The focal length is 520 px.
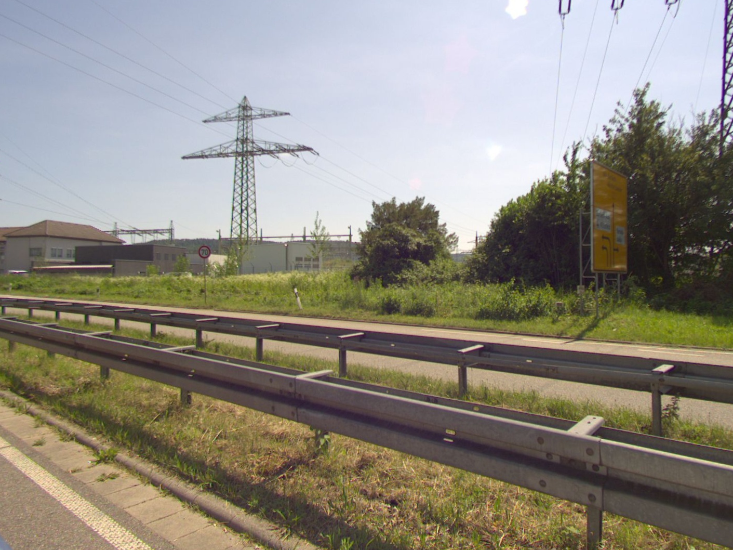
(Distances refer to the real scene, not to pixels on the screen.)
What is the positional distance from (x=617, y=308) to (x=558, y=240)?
9.99 metres

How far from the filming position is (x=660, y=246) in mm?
23479

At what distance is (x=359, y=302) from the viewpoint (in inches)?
891

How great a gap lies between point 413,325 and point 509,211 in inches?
471

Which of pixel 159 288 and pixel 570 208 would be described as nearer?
pixel 570 208

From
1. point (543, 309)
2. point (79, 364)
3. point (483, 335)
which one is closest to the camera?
point (79, 364)

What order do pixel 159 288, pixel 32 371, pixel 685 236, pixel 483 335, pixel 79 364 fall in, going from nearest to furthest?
pixel 32 371 < pixel 79 364 < pixel 483 335 < pixel 685 236 < pixel 159 288

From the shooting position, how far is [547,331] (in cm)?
1536

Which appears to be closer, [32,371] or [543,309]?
[32,371]

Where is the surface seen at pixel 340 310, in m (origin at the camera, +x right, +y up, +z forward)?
(-1.10, -1.47, 22.39)

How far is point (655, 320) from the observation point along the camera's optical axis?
15.6m

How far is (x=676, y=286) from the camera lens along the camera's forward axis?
74.5 ft

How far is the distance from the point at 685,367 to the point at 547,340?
5.21 metres

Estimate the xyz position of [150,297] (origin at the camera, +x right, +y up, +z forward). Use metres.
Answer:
(-14.53, -1.45, 35.47)

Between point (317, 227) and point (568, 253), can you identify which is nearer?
point (568, 253)

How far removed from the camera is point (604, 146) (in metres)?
23.9

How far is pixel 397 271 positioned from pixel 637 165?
13869 mm

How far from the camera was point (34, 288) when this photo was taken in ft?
173

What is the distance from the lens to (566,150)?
23.3 m

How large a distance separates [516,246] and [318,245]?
15868 mm

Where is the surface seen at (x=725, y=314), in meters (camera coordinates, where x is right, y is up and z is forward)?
(12.48, -1.31, 17.70)

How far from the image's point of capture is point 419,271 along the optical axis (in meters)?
29.5

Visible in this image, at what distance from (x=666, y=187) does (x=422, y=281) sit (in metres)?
12.7
